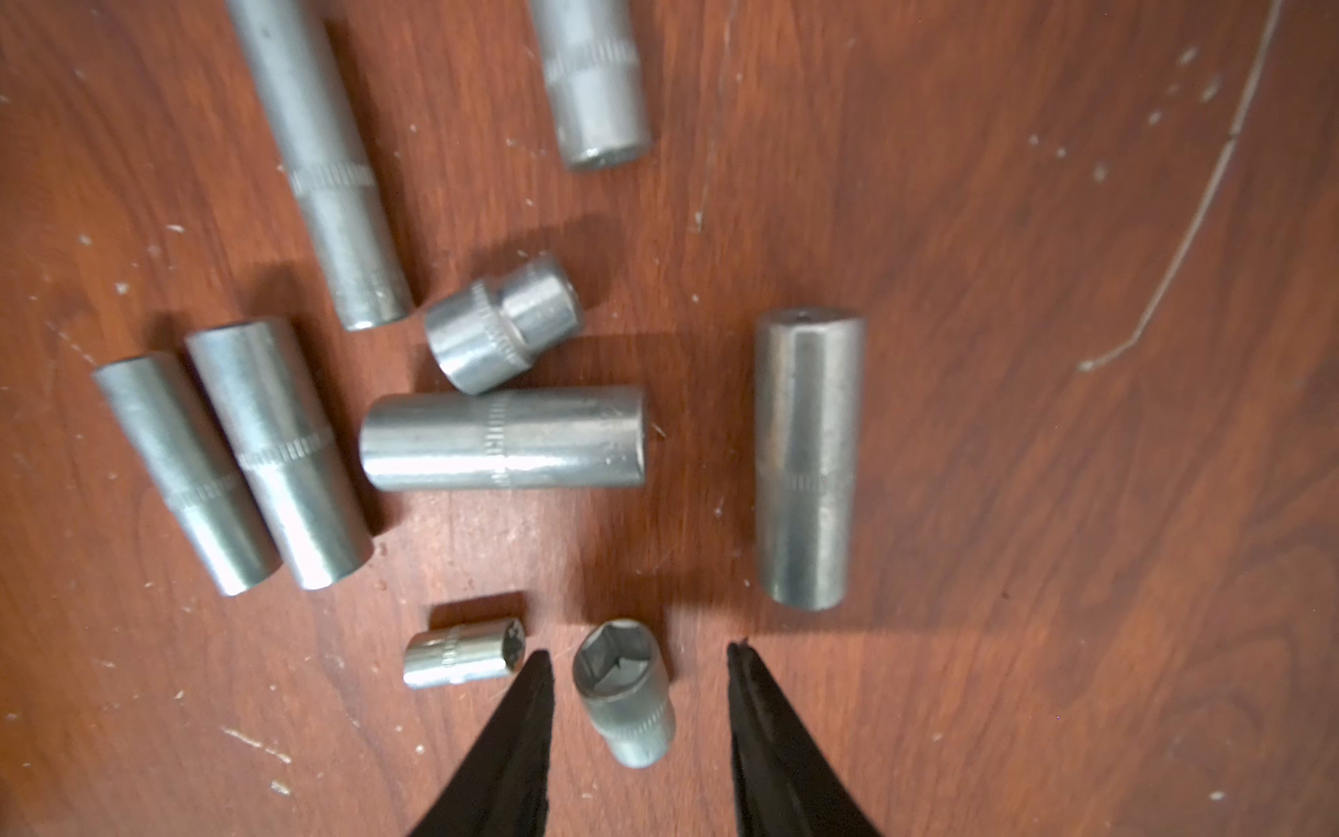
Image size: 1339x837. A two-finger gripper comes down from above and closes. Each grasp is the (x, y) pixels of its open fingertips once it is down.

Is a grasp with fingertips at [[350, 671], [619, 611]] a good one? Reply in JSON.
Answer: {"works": false, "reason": "finger_hits_object"}

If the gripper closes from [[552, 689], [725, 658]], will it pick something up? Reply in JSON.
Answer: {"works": true}

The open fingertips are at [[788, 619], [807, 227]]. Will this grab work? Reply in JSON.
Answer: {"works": true}

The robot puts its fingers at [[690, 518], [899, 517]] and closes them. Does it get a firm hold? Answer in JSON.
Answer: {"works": true}

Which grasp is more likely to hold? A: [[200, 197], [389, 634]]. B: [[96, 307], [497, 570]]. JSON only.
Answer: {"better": "A", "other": "blocked"}

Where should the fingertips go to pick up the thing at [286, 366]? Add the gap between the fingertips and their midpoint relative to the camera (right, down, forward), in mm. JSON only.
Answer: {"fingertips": [[200, 250], [397, 605]], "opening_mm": 72, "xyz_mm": [-67, 6, 92]}

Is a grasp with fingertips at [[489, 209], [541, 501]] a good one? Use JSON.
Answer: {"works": true}

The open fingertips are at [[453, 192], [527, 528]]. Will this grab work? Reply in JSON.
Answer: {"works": true}

